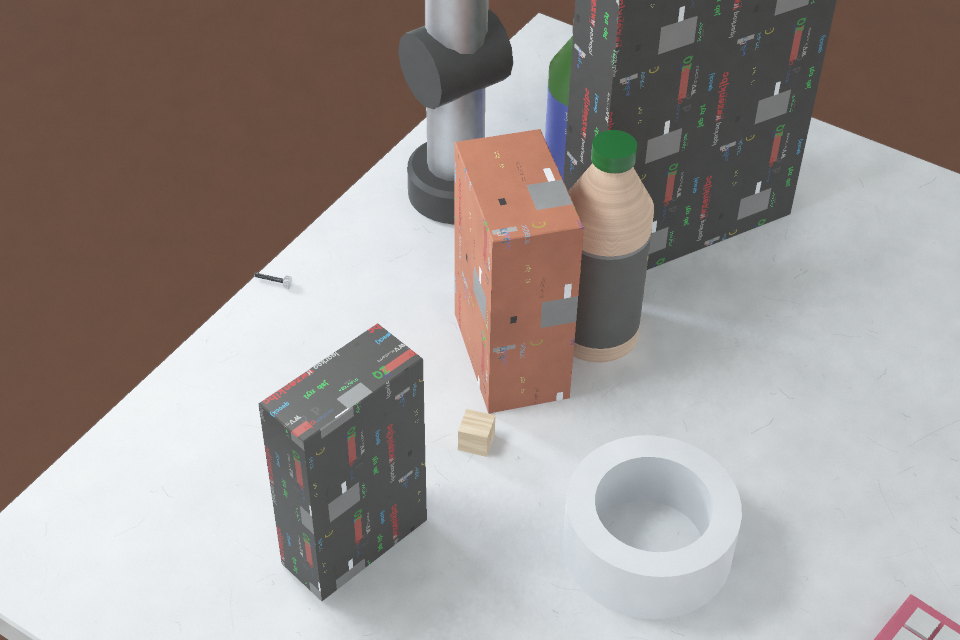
**Could you work out the distance between the bottle at 611,249 and the box at 347,459?**
About 25.3 cm.

**Report the depth value at the bottle at 611,249.**
About 103.9 cm.

**How far is the spot at pixel 479,202 from me, looking through this camera?**
About 98.9 cm.

**How long would a straight line from the spot at pixel 31,252 to the block at 476,432 be?**
About 160.1 cm.

**Which is more close to camera, the block at 476,432 or the box at 347,459?**
The box.

**Judge whether the spot at pixel 796,1 lies more than 80 cm away from the camera. Return a boolean.**
True

**What is the distance between the spot at pixel 796,1 and the spot at pixel 95,413, measured point to point?**
About 145.2 cm.

**is the spot at pixel 31,252 further away than 100 cm from cam
Return a boolean.**
True

